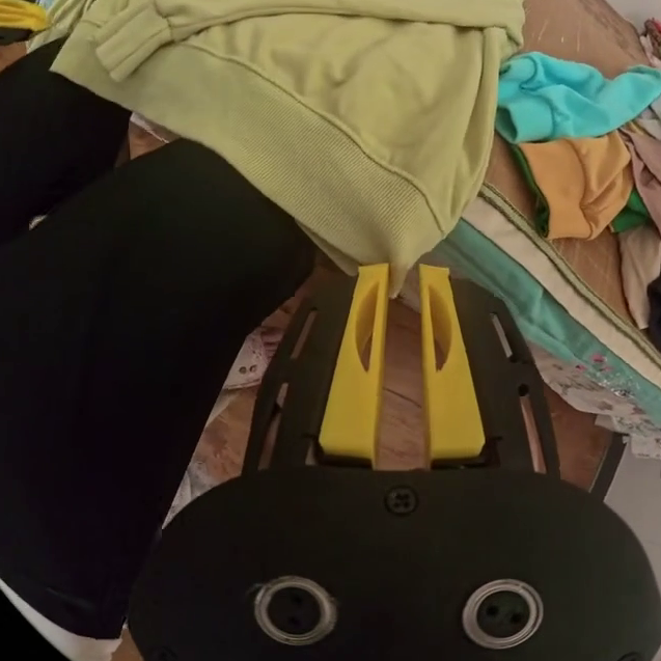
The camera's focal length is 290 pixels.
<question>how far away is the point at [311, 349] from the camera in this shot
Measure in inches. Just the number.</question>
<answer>3.4</answer>
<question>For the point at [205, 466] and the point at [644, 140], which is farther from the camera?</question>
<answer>point at [205, 466]</answer>
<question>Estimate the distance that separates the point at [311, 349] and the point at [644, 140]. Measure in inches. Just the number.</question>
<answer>19.4</answer>
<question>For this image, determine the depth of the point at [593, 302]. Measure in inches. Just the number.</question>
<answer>9.7</answer>
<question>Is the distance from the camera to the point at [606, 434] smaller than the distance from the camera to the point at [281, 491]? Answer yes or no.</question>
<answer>no</answer>
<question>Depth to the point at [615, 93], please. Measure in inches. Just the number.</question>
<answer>6.8</answer>
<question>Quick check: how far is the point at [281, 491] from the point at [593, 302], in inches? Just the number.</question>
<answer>14.5</answer>
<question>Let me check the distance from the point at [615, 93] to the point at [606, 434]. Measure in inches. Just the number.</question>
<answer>56.8</answer>
